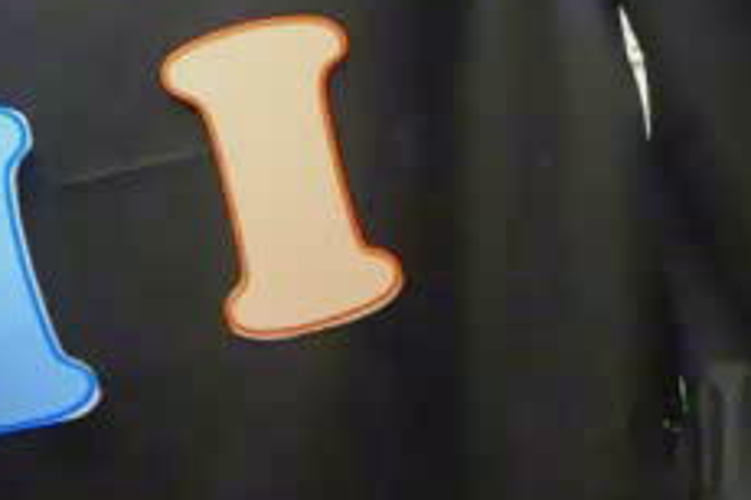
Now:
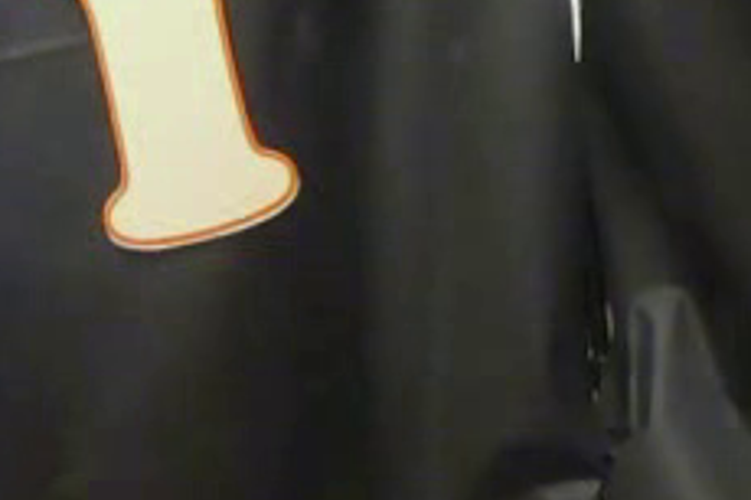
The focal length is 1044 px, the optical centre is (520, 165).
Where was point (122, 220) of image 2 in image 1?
[243, 313]
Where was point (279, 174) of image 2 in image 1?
[384, 270]
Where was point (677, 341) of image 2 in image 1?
[744, 410]
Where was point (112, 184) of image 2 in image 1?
[233, 281]
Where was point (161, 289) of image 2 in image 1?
[279, 374]
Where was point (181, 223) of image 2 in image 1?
[296, 315]
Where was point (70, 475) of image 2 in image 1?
out of view
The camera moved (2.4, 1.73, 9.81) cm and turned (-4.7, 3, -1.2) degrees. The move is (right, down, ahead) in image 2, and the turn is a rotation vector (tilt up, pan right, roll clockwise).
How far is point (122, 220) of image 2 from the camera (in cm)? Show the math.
In image 1: (243, 313)
Lens distortion: too large to triangulate
Estimated depth ≈ 78.4 cm
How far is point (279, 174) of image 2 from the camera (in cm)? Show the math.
In image 1: (384, 270)
Lens distortion: too large to triangulate
Estimated depth ≈ 84.0 cm
